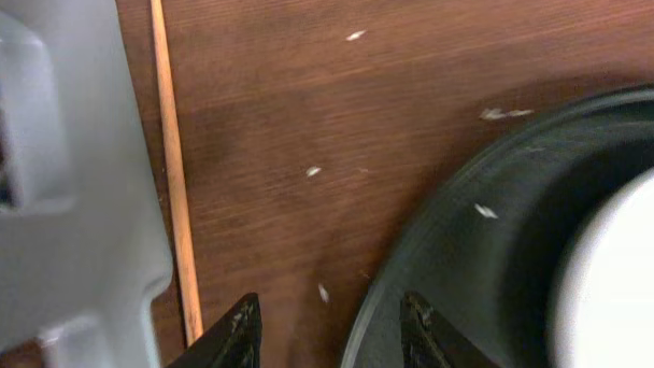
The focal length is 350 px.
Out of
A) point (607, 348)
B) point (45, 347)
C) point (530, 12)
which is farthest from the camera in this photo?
point (530, 12)

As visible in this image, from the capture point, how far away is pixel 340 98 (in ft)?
0.66

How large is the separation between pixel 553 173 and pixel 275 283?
0.17 metres

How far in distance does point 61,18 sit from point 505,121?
9.87 inches

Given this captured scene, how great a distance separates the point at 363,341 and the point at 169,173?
5.42 inches

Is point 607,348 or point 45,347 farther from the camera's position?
point 607,348

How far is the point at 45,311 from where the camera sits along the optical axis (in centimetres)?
16.8

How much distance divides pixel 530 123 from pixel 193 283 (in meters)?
0.20

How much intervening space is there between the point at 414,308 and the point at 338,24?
0.17 m

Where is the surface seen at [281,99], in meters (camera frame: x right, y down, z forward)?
(-0.026, -0.048, 0.200)

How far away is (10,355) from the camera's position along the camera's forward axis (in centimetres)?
16.8

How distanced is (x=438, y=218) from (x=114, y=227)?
0.567 feet

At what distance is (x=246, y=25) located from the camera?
0.20 m

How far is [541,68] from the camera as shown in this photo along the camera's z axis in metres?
0.21

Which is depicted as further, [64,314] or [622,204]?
[622,204]

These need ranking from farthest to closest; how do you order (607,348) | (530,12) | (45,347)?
(530,12) > (607,348) > (45,347)

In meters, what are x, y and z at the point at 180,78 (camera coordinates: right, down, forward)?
(-0.083, -0.060, 0.198)

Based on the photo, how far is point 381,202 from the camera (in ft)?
0.65

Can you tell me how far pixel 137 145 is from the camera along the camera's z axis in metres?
0.19

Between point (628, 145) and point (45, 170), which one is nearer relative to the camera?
point (45, 170)

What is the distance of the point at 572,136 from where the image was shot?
195 mm

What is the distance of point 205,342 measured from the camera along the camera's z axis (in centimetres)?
6.7

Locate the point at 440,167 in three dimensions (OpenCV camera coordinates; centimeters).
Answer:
(6.5, -1.0, 20.0)
